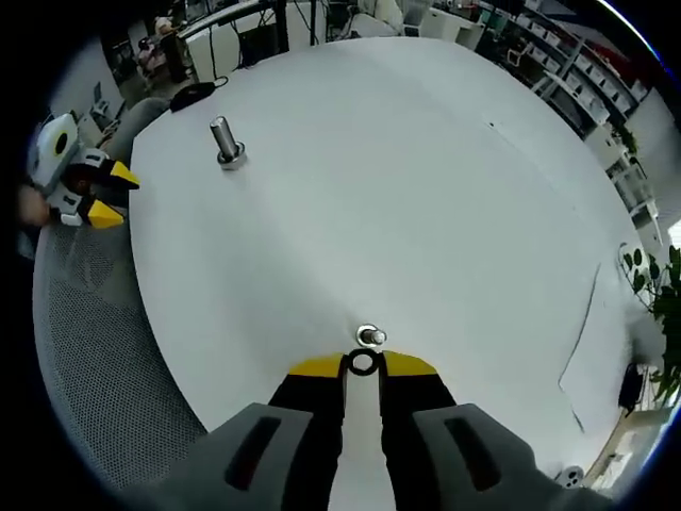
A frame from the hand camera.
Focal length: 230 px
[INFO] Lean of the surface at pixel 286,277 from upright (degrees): 90°
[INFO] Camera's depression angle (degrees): 70°
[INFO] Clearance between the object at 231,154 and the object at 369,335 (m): 0.22m
